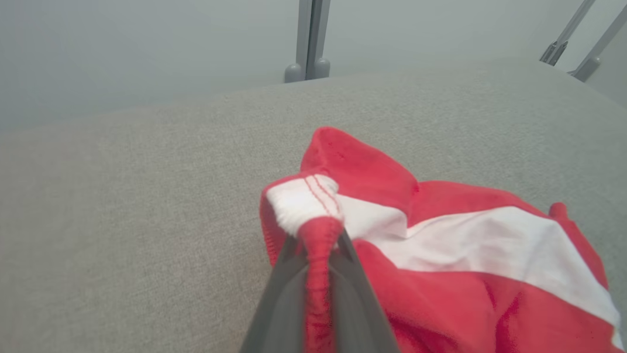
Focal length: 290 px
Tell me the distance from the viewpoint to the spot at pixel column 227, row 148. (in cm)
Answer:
approx. 25.7 centimeters
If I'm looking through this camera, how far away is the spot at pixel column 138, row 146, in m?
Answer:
approx. 0.253 meters
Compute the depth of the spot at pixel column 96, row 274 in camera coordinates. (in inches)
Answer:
approx. 6.6 inches
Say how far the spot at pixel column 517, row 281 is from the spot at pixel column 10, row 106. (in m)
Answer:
approx. 0.688 meters
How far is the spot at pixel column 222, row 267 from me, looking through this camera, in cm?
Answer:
approx. 17.8 centimeters
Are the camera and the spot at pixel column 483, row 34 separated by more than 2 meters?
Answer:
nope
